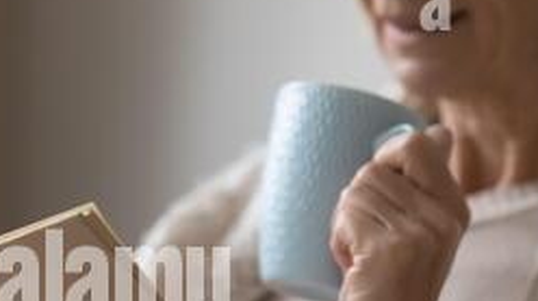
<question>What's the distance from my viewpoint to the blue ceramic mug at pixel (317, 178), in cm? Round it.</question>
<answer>I'd estimate 101 cm.</answer>
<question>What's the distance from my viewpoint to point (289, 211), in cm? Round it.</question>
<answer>I'd estimate 103 cm.</answer>
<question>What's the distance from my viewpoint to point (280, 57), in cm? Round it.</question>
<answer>I'd estimate 148 cm.</answer>
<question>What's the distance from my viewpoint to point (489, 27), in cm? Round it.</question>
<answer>I'd estimate 106 cm.</answer>
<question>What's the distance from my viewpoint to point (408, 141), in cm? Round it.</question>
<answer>I'd estimate 97 cm.</answer>
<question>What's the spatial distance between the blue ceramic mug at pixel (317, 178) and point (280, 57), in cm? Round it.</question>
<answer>Somewhere around 48 cm.</answer>
